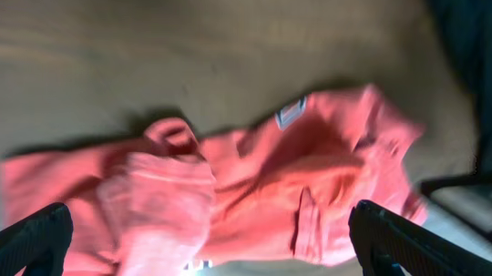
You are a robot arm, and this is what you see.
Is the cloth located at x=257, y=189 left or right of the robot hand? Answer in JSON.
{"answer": "right"}
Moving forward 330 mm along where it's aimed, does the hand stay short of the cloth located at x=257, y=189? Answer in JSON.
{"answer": false}
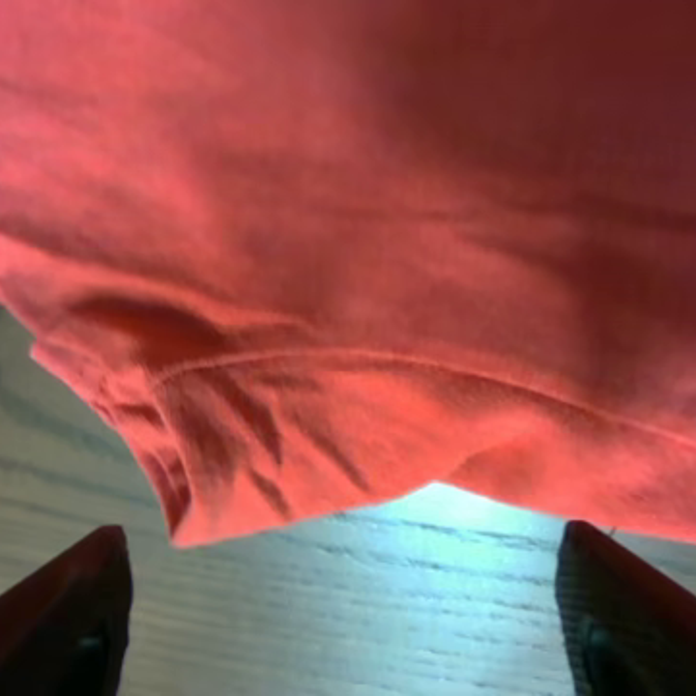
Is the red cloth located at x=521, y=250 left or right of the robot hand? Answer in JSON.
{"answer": "right"}
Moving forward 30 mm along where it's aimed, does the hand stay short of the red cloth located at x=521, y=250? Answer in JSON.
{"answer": true}
